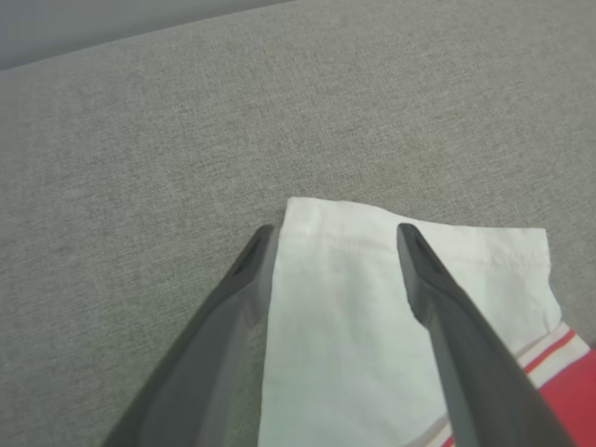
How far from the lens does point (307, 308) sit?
13.4cm

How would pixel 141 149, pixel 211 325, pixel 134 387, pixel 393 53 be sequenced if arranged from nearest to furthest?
pixel 211 325
pixel 134 387
pixel 141 149
pixel 393 53

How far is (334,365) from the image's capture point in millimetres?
131

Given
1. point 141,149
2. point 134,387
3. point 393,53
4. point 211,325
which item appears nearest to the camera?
point 211,325

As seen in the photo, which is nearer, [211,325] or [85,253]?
[211,325]

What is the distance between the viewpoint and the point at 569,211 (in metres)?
0.151

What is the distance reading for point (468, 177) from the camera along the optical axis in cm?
15.1

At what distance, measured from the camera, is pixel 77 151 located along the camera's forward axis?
5.78 inches

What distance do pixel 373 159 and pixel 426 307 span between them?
0.302ft

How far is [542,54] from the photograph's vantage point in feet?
0.579

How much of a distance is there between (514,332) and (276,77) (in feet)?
0.570

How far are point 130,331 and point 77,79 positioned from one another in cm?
13.0

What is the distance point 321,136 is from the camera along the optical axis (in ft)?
0.501

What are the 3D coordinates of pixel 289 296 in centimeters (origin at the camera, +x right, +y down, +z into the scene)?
(-0.4, 3.2, 13.5)

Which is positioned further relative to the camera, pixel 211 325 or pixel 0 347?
pixel 0 347

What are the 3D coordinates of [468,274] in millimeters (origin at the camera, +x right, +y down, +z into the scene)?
(82, 24, 139)

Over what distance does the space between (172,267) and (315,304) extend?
0.064m

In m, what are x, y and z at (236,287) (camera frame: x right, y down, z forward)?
(-0.016, 0.017, 0.081)

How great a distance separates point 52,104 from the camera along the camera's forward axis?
0.154 meters

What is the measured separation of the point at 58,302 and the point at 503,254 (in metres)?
0.202

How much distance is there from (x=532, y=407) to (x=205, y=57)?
0.191 metres

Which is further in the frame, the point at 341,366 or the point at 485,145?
the point at 485,145

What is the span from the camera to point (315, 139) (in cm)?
15.2
